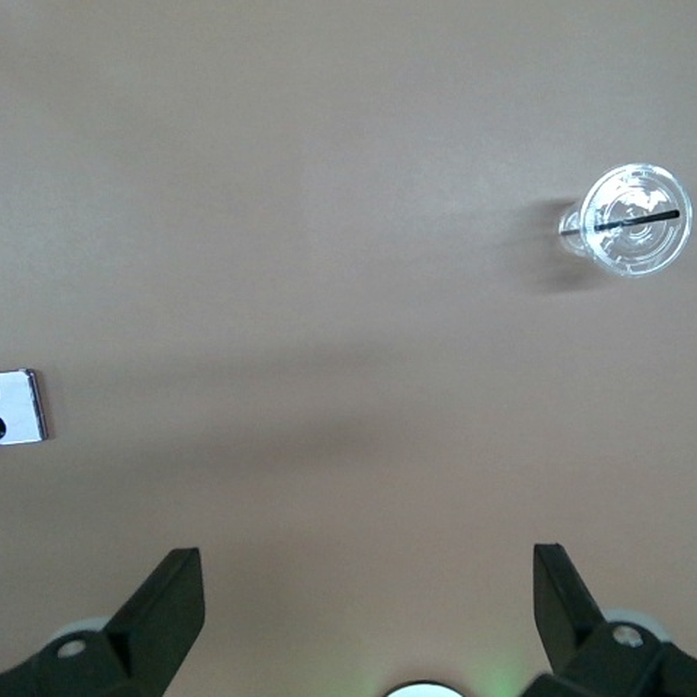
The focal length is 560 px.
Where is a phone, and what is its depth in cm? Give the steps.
Pixel: (5, 407)
Edge pixels: (1, 372), (11, 444)
Size in pixels = sqrt((11 - 1)**2 + (444 - 372)**2) = 73 px
Actual size ~ 8.5 cm
Depth = focal length * actual size / size in pixels = 560 * 8.5 / 73 = 65.2 cm
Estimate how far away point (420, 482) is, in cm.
67.1
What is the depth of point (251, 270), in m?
0.633
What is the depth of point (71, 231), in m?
0.628
